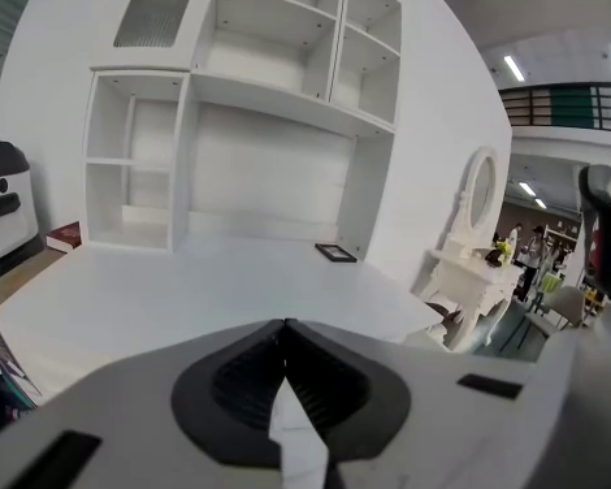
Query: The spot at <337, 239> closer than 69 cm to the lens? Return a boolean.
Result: False
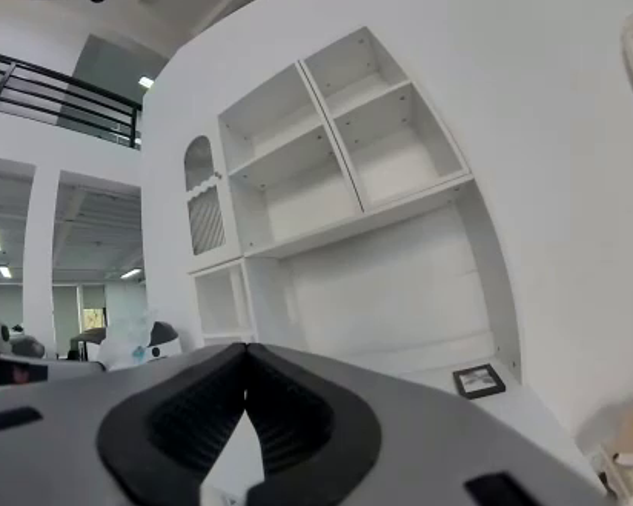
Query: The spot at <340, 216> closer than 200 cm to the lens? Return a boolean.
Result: True
